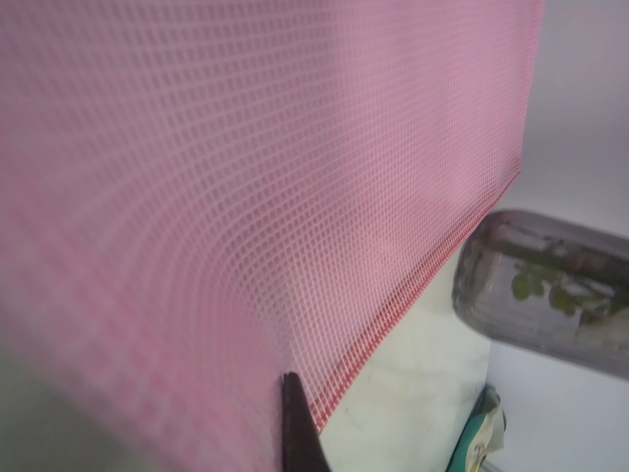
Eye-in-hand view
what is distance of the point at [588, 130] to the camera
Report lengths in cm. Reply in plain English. The point at [588, 130] sits about 26.6 centimetres away.
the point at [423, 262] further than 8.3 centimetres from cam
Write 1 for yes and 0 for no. 1
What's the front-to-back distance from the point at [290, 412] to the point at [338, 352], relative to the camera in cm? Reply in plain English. It's 4.9 centimetres farther away.
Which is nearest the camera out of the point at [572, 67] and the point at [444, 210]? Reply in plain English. The point at [444, 210], I think.
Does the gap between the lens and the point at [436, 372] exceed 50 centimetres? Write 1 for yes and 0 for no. 0
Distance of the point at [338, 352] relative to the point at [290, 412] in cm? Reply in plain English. Around 5.2 centimetres, point to point.
